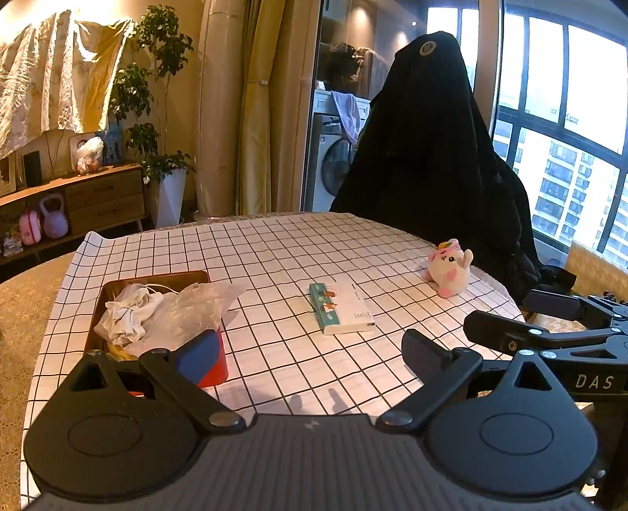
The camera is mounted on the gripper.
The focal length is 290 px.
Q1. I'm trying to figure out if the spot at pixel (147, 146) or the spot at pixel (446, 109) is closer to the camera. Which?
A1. The spot at pixel (446, 109).

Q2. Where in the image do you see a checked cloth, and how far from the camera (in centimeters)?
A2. (275, 252), 65.2 cm

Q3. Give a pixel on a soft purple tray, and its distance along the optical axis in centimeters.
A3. Soft purple tray not visible.

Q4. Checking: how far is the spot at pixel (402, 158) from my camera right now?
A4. Approx. 90.1 cm.

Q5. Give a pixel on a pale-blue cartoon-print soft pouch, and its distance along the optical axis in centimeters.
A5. Can't see any pale-blue cartoon-print soft pouch.

